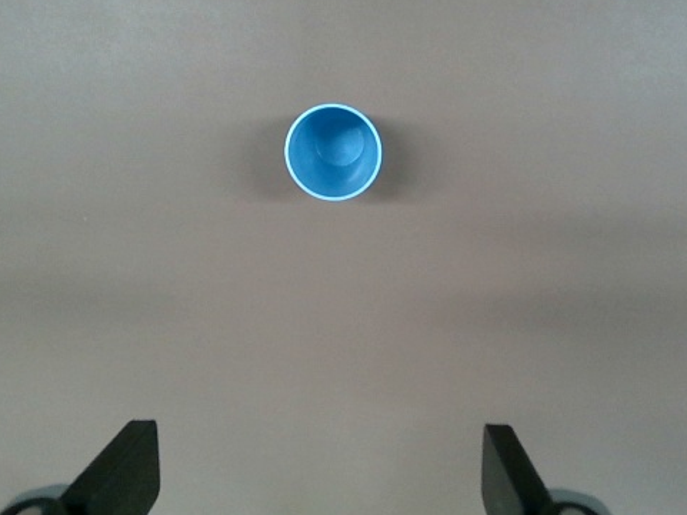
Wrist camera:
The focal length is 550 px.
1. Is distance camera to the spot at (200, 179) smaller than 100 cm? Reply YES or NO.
YES
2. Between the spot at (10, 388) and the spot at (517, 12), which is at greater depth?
spot at (10, 388)
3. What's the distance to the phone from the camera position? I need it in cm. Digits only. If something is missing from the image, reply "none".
none
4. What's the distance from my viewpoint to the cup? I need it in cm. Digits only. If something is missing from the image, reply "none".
54.4
